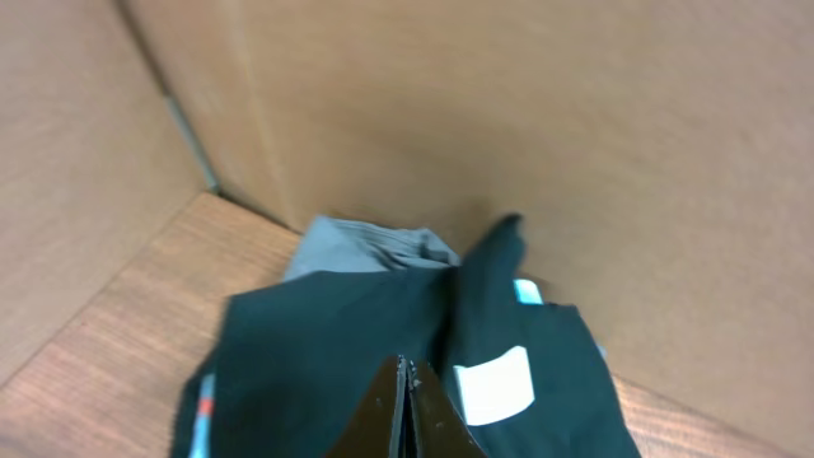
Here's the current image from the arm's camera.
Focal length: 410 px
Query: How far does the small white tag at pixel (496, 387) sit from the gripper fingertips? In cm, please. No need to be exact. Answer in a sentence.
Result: The distance from the fingertips to the small white tag at pixel (496, 387) is 13 cm.
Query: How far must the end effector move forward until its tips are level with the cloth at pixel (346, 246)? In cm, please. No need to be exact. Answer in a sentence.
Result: Measured along the approach axis, the fingertips are short of the cloth at pixel (346, 246) by 21 cm.
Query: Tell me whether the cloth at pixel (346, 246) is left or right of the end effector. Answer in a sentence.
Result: Relative to the end effector, the cloth at pixel (346, 246) falls on the left.
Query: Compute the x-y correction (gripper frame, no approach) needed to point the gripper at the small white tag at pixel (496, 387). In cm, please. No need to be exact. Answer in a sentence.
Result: In gripper coordinates, pointing the fingers straight at the small white tag at pixel (496, 387) calls for a shift of 5 cm right and 9 cm down.
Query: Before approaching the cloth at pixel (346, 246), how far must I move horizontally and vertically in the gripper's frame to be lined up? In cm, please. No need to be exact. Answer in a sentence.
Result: The alignment correction needed for the cloth at pixel (346, 246) in the end effector's frame is 5 cm left and 8 cm down.
